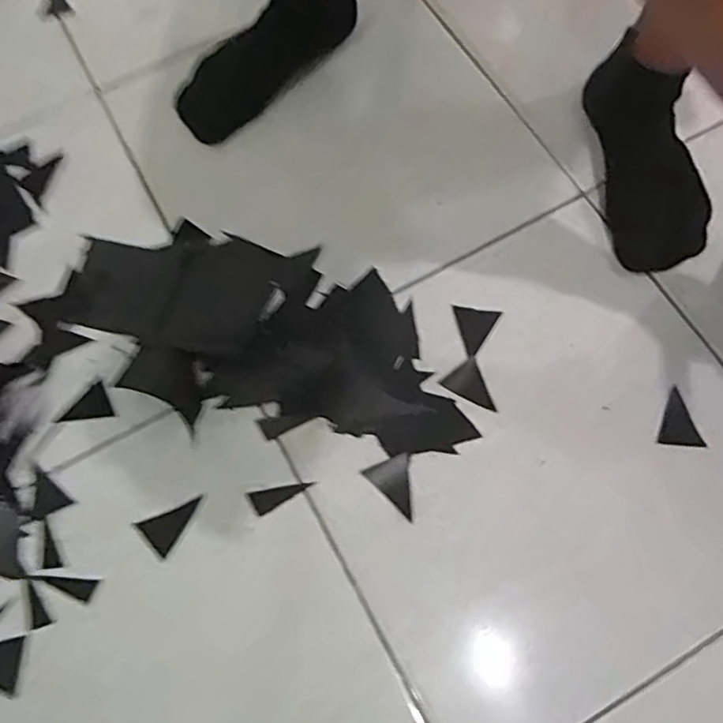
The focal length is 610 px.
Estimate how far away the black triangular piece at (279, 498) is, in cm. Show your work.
Endpoints: (246, 496), (313, 484)
True span ≈ 6.1 cm
Span in the image = sqrt((313 - 246)^2 + (496 - 484)^2) = 68 px
Distance from the camera = focal length * true span / span in the image = 610 * 6.1 / 68 = 54.7 cm
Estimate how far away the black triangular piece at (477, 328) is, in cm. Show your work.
Endpoints: (472, 307), (472, 357)
True span ≈ 4.8 cm
Span in the image = 357 - 307 = 50 px
Distance from the camera = focal length * true span / span in the image = 610 * 4.8 / 50 = 58.6 cm
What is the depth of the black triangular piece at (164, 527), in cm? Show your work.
Endpoints: (134, 526), (202, 497)
True span ≈ 6.5 cm
Span in the image = sqrt((202 - 134)^2 + (526 - 497)^2) = 74 px
Distance from the camera = focal length * true span / span in the image = 610 * 6.5 / 74 = 53.6 cm
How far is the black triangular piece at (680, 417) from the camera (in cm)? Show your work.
Endpoints: (673, 386), (705, 448)
True span ≈ 6.3 cm
Span in the image = sqrt((705 - 673)^2 + (448 - 386)^2) = 70 px
Distance from the camera = focal length * true span / span in the image = 610 * 6.3 / 70 = 54.9 cm
